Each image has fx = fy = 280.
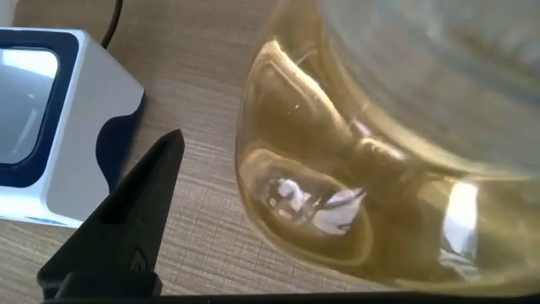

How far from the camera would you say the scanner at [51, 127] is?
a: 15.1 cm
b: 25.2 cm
a: 15.1 cm
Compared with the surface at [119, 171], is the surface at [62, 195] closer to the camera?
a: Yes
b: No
a: Yes
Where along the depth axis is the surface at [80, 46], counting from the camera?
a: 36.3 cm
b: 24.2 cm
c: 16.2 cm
c: 16.2 cm
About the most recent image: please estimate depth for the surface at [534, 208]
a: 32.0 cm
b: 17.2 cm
b: 17.2 cm
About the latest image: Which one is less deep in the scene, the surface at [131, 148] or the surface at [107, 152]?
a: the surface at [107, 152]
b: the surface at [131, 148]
a: the surface at [107, 152]
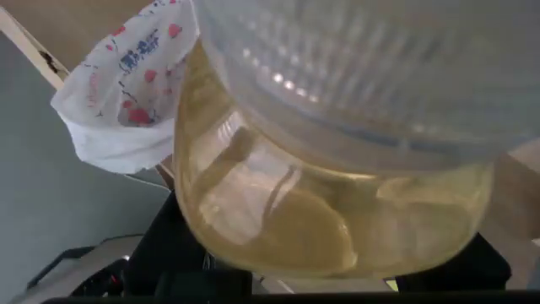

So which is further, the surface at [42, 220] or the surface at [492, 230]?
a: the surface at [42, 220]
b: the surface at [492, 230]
a: the surface at [42, 220]
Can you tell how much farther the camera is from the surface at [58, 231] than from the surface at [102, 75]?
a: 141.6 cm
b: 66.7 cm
b: 66.7 cm
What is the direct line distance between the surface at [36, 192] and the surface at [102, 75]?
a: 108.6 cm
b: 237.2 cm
a: 108.6 cm
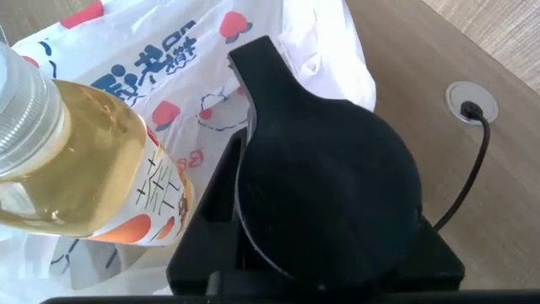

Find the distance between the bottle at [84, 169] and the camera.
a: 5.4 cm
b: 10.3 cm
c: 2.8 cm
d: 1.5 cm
b: 10.3 cm
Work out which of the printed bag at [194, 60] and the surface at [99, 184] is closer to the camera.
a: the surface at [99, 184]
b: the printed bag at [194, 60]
a: the surface at [99, 184]
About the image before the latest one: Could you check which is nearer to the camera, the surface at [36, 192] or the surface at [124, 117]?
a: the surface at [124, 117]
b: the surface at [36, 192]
a: the surface at [124, 117]
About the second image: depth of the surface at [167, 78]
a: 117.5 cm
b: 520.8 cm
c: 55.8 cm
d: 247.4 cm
c: 55.8 cm
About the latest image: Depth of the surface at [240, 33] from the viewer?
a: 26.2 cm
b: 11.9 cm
a: 26.2 cm
